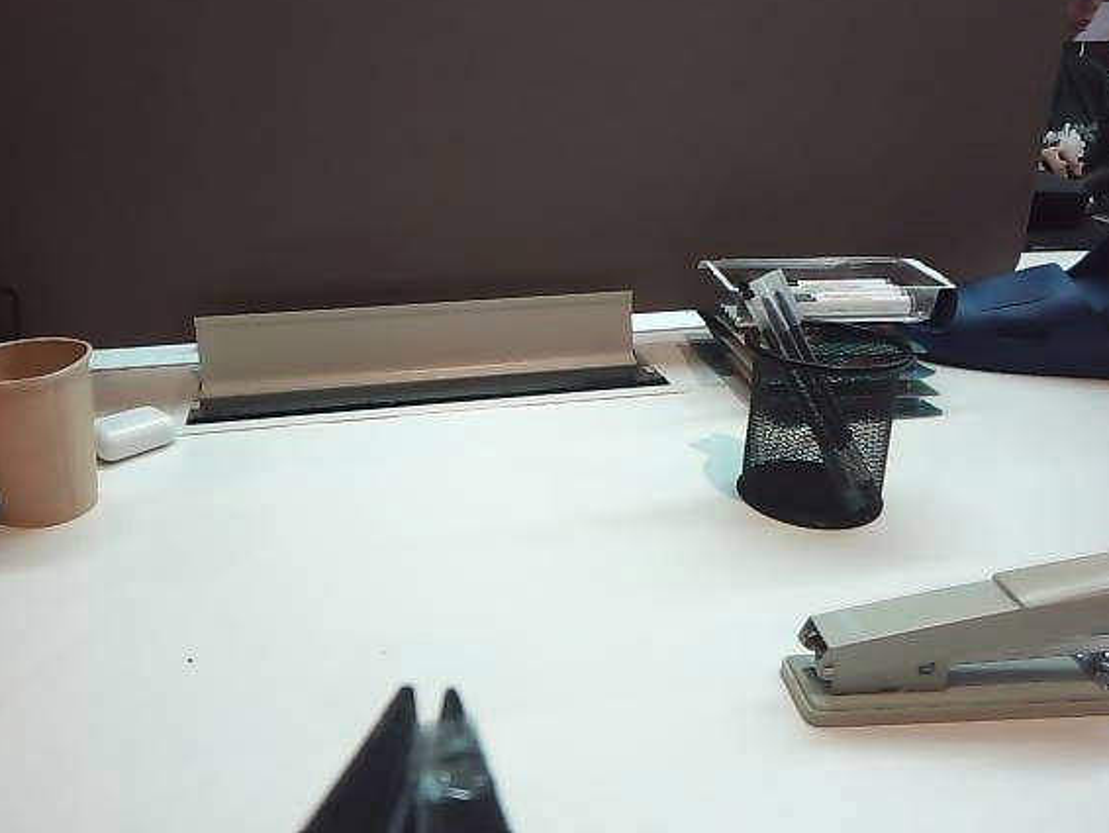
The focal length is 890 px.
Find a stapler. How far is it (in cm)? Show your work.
Pixel: (1015, 645)
Endpoints: (951, 588), (956, 721)
Size in the image = sqrt((956 - 951)^2 + (721 - 588)^2) = 133 px
Physical size ≈ 5.2 cm
Depth = focal length * physical size / size in the image = 890 * 5.2 / 133 = 34.8 cm
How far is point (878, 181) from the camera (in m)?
0.83
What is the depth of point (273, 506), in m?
0.54
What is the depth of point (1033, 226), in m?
1.21
